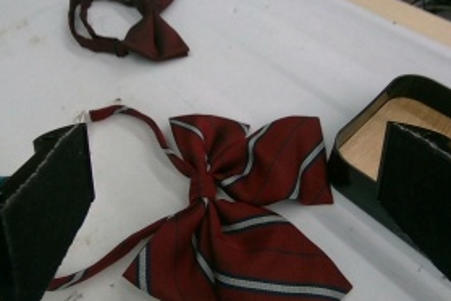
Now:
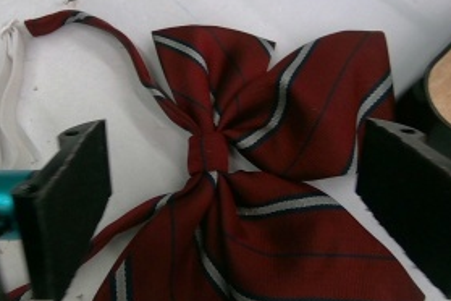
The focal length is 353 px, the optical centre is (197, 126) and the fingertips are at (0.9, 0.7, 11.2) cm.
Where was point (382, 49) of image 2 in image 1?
[317, 127]
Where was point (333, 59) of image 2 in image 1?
[283, 131]
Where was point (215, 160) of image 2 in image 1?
[206, 192]
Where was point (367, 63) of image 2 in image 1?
[306, 135]
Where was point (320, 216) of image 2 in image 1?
[275, 227]
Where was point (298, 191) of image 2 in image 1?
[260, 212]
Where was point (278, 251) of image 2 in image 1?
[247, 248]
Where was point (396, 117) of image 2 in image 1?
[327, 169]
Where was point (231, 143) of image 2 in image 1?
[217, 182]
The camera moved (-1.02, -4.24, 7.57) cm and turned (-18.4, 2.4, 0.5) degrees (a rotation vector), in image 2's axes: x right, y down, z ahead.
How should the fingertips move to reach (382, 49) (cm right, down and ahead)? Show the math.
In image 1: (317, 127)
Lens distortion: small
With the camera's turn undone = (317, 127) rotated by (18.4, -2.4, -0.5) degrees = (306, 9)
Parallax in x = 306 − 382 = -76 px
Pixels from centre = 306 − 197 = 109 px
Depth = (focal length × move right − pixels from centre × move ahead) ÷ parallax = (353 × (-1.02) − 109 × 7.57) ÷ (-76) = (-360.06 − 825.13) ÷ (-76) = -1185.19 ÷ (-76) = 15.6 cm
Right of the camera = (x − centre x) × depth ÷ focal length = (382 − 197) × 15.6 ÷ 353 = 8.2 cm
Down from the camera = (y − centre y) × depth ÷ focal length = (49 − 126) × 15.6 ÷ 353 = -3.4 cm
From the fingertips = (right, down, depth) − fingertips = (8.2, -3.4, 15.6) − (0.9, 0.7, 11.2) = (7.3, -4.1, 4.4) cm
If I closed now, would that point be between the fingertips? no
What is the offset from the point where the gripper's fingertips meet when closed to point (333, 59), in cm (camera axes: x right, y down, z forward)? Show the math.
In image 1: (283, 131)
Lens distortion: small
With the camera's turn undone = (283, 131) rotated by (18.4, -2.4, -0.5) degrees = (271, 14)
Parallax in x = 271 − 333 = -62 px
Pixels from centre = 271 − 197 = 74 px
Depth = (focal length × move right − pixels from centre × move ahead) ÷ parallax = (353 × (-1.02) − 74 × 7.57) ÷ (-62) = (-360.06 − 560.18) ÷ (-62) = -920.24 ÷ (-62) = 14.8 cm
Right of the camera = (x − centre x) × depth ÷ focal length = (333 − 197) × 14.8 ÷ 353 = 5.7 cm
Down from the camera = (y − centre y) × depth ÷ focal length = (59 − 126) × 14.8 ÷ 353 = -2.8 cm
From the fingertips = (right, down, depth) − fingertips = (5.7, -2.8, 14.8) − (0.9, 0.7, 11.2) = (4.8, -3.5, 3.6) cm
If I closed now, would that point be between the fingertips? no
